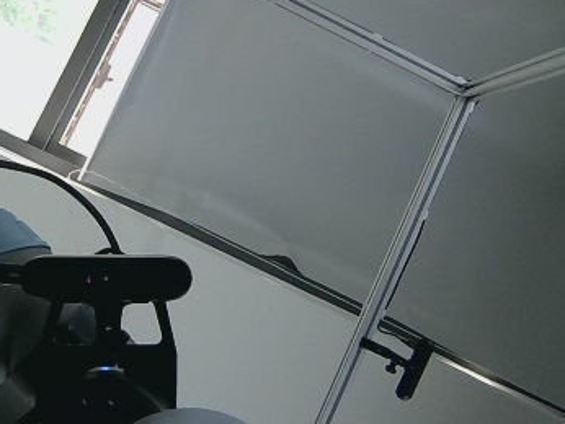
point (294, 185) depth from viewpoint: 9.6 feet
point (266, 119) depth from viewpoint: 9.5 feet
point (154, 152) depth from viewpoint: 9.2 feet
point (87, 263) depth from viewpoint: 1.3 feet
